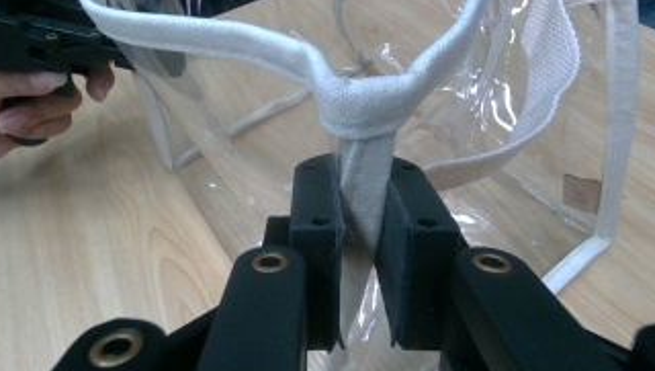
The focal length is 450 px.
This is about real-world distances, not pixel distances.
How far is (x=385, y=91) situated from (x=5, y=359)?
300 mm

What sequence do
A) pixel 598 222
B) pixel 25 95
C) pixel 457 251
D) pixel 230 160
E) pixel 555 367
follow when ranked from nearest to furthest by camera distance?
pixel 555 367
pixel 457 251
pixel 25 95
pixel 598 222
pixel 230 160

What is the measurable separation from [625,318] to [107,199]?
1.158 ft

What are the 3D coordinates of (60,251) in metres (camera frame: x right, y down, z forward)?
(-0.191, 0.047, 0.311)

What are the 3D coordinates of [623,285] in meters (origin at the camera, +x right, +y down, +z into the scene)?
(0.173, 0.059, 0.267)

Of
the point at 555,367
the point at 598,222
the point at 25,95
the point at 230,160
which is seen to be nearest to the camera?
the point at 555,367

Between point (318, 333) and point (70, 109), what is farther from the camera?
point (70, 109)

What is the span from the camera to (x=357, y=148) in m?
0.086

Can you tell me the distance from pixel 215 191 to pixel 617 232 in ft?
0.900

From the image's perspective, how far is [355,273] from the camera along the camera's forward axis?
0.336 ft

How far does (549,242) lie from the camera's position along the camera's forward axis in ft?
0.947

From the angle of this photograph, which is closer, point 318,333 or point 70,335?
point 318,333

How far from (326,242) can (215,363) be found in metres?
0.031

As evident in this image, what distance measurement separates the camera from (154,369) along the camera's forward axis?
0.176ft

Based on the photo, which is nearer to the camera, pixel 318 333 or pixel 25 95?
pixel 318 333

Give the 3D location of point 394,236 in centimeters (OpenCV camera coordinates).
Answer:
(1.3, 1.0, 8.7)

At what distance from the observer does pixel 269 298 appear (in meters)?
0.064

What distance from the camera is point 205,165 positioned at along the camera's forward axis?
1.166 ft

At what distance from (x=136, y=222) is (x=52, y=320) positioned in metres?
0.082

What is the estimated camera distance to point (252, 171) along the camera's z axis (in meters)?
0.346

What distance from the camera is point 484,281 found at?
6.9 cm

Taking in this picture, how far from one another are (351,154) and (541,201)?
0.864 ft

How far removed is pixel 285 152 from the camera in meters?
0.357
